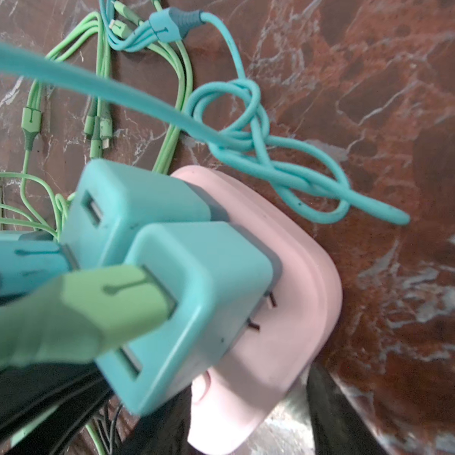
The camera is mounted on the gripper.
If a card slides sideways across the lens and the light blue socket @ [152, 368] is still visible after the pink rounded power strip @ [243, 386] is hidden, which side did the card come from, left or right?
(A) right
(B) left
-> A
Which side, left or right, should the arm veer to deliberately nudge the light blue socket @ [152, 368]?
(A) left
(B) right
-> A
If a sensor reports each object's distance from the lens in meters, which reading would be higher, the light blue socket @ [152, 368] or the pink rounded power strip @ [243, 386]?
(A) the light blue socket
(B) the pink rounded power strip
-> B
